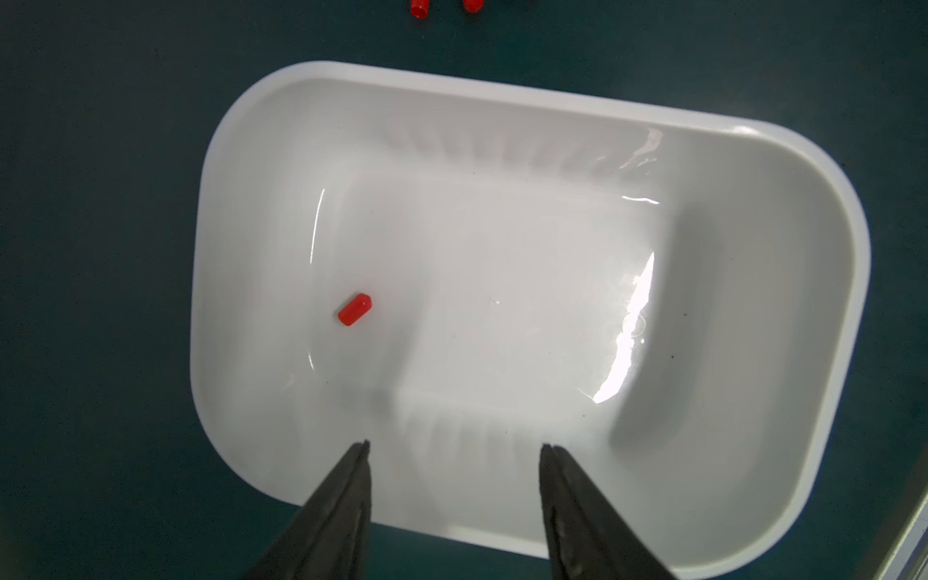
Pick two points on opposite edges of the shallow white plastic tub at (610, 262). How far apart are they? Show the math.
Real span: about 17.5 cm
Edge pixels: (487, 545), (554, 92)
Span in the image = sqrt((554 - 487)^2 + (545 - 92)^2) = 458 px
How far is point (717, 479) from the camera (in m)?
0.150
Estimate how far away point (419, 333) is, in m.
0.186
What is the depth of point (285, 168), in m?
0.161
